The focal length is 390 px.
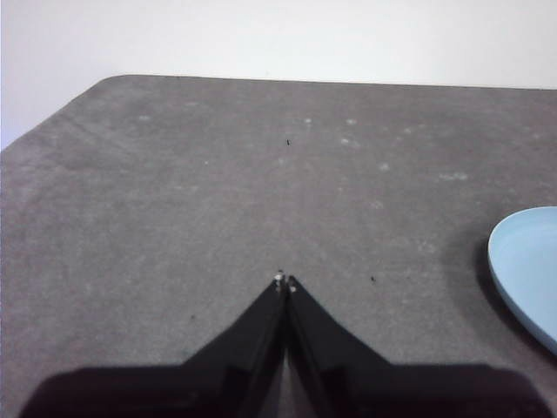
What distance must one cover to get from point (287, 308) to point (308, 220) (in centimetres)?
27.0

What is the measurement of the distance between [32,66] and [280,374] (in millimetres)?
844

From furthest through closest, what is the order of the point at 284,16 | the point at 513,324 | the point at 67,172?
the point at 284,16 → the point at 67,172 → the point at 513,324

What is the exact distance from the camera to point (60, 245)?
13.26 inches

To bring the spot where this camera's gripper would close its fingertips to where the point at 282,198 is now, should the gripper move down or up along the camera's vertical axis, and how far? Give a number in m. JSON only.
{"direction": "up", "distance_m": 0.038}

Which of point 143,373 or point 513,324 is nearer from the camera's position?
point 143,373

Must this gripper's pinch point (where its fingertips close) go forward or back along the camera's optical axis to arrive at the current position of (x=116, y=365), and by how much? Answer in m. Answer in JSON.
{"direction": "forward", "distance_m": 0.112}

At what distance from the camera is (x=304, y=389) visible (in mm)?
92

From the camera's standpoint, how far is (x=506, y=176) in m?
0.462

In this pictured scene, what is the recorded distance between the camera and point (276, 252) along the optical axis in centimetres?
33.8

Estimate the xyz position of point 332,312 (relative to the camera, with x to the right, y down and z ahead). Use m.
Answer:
(0.034, 0.074, 0.285)

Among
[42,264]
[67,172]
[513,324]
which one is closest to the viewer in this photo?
[513,324]

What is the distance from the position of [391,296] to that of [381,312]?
0.062ft

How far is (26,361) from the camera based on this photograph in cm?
24.5

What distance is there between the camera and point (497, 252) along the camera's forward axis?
328mm

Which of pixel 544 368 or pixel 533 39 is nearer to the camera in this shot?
pixel 544 368

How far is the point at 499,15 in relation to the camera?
0.680 m

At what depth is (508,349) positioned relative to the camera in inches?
10.39

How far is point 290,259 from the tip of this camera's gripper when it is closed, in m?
0.199

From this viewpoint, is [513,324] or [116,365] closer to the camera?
[116,365]

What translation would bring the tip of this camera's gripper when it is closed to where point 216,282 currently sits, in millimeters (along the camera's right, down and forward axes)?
(-53, 30, 173)

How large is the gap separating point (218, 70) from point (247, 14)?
0.371 ft

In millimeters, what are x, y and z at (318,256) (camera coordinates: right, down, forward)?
(28, 40, 335)

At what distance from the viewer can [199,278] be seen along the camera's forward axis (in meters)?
0.309

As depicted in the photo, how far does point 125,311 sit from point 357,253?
18.7cm

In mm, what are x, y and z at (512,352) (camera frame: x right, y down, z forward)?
(150, 94, 262)

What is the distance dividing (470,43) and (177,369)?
80.2 cm
